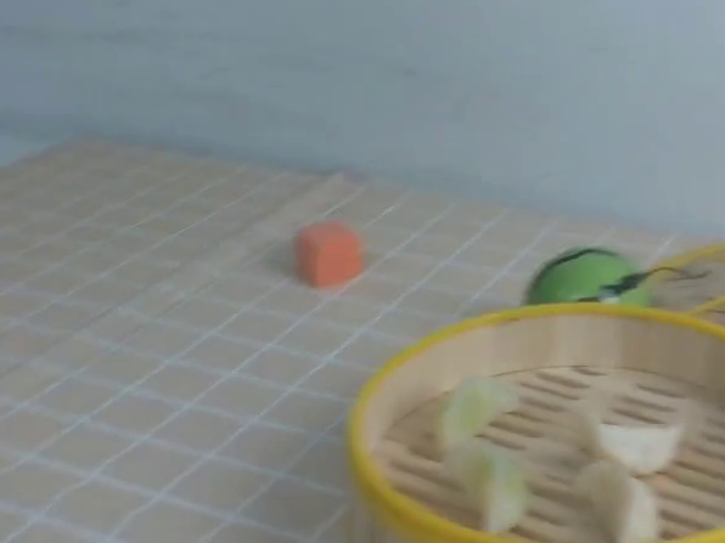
Operator: depth check: the spot at pixel x=707, y=227 vs the spot at pixel x=274, y=478, which is farther
Robot: The spot at pixel x=707, y=227
Operator: Estimate the true distance between the spot at pixel x=707, y=227 and the spot at pixel x=395, y=286. I need it in millimeters.
Robot: 254mm
Operator: Could you figure out which of the spot at pixel x=718, y=30 and the spot at pixel x=464, y=420 is farther away?
Robot: The spot at pixel x=718, y=30
Operator: is the spot at pixel x=428, y=198 closer than 510mm to the camera
Robot: No
Operator: Need depth of the spot at pixel x=395, y=286 from the camera. I need it in millimeters.
Robot: 805mm
Operator: Depth reading at the spot at pixel x=124, y=519? I need it in millimeters.
Robot: 582mm
Operator: Give the 3D distance separating the spot at pixel x=124, y=519 and the spot at pixel x=718, y=30. I need it in millimeters.
Robot: 530mm
